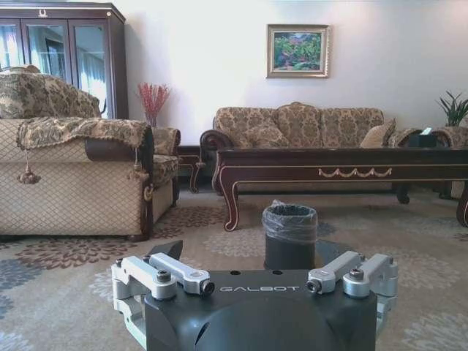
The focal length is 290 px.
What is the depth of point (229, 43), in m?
3.619
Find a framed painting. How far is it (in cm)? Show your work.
Location: (297, 50)
Endpoints: (268, 50), (328, 50)
Size in the image = 328 - 268 = 60 px
True size ≈ 77.0 cm
Distance = focal length · true size / size in the image = 290 · 77.0 / 60 = 372.2 cm
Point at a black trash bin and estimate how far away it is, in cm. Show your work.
Location: (289, 224)
Endpoints: (265, 235), (316, 235)
Size in the image = 316 - 265 = 51 px
True size ≈ 20.7 cm
Distance = focal length · true size / size in the image = 290 · 20.7 / 51 = 117.7 cm
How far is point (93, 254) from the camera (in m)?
1.432
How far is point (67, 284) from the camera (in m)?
1.132
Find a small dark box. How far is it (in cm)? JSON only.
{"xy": [418, 140], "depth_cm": 191.4}
